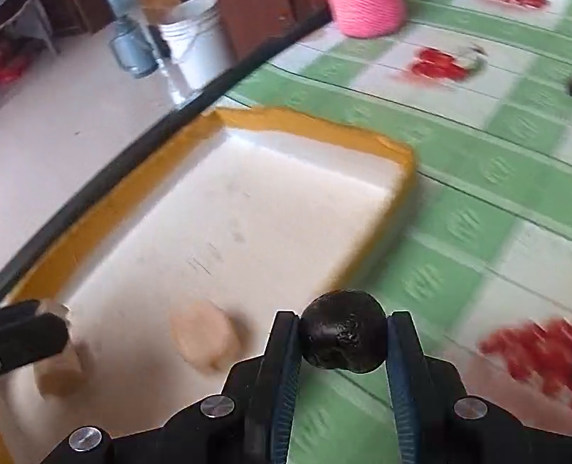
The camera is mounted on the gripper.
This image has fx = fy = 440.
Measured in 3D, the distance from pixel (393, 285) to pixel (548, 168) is 0.138 m.
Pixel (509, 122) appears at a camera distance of 0.293 m.
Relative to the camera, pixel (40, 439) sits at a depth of 0.229 m.
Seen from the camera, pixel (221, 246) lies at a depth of 0.291 m.
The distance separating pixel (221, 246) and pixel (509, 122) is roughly 0.230 m.
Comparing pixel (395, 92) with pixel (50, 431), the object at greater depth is pixel (395, 92).
